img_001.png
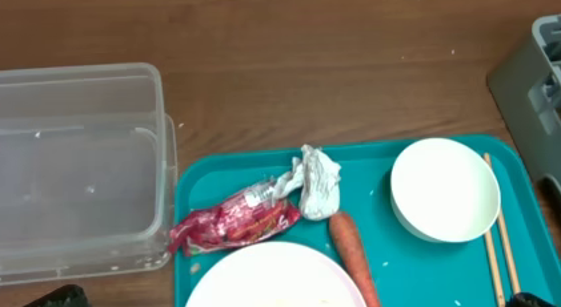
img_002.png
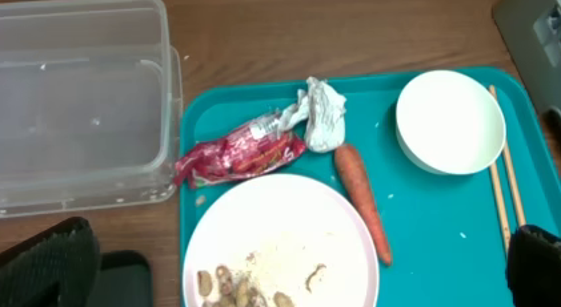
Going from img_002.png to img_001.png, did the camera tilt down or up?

Up.

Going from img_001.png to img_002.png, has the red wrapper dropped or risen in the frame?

Risen.

